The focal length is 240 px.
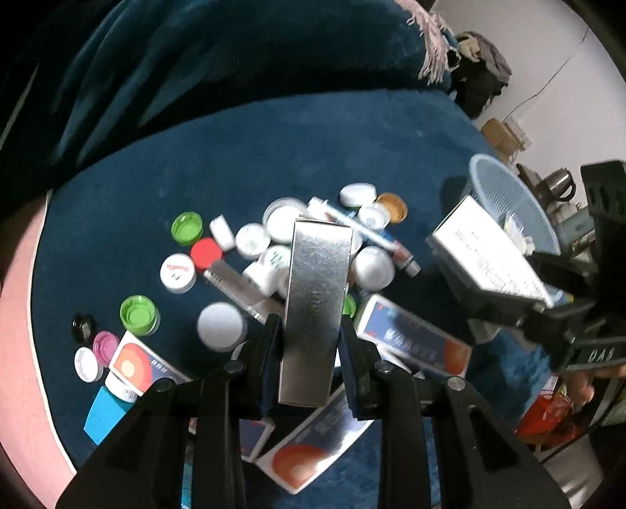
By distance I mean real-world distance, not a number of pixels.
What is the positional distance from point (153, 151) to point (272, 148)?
0.516ft

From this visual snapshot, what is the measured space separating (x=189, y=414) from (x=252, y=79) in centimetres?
37.5

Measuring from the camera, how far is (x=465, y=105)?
43.64 inches

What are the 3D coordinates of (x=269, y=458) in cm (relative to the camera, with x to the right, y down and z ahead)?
(-2.7, 12.7, 11.3)

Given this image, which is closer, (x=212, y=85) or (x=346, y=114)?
(x=212, y=85)

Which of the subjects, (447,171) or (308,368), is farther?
(447,171)

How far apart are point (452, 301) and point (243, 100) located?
395 millimetres

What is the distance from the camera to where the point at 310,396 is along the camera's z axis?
108 mm

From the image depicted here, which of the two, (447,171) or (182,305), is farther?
(447,171)

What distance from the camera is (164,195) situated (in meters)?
0.215

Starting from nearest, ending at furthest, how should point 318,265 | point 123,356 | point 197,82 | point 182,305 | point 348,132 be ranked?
point 318,265 → point 123,356 → point 182,305 → point 197,82 → point 348,132

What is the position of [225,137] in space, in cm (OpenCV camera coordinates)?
(-11.1, -15.7, 26.7)

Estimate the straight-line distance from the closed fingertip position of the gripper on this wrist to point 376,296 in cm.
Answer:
8.0

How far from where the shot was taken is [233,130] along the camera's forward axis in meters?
0.275

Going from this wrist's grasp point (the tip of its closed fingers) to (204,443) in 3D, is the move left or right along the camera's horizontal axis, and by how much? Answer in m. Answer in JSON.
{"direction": "left", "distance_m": 0.027}

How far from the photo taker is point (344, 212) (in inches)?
9.48

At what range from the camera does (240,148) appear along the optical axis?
10.40 inches

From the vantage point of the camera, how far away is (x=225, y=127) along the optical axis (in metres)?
0.276

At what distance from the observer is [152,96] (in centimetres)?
19.9

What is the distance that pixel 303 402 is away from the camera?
108 millimetres

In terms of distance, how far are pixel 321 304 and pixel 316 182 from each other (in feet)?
0.642

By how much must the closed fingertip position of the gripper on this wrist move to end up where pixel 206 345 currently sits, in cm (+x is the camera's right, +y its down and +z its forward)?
(-8.1, 3.1, 3.3)

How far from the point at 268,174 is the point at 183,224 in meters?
0.110

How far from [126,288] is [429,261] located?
31.5 cm

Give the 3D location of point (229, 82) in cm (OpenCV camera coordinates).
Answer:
(-11.3, -24.4, 25.1)

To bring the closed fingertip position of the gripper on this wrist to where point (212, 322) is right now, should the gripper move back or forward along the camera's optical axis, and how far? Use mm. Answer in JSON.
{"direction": "forward", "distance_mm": 37}

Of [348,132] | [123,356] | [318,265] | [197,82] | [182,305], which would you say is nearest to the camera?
[318,265]
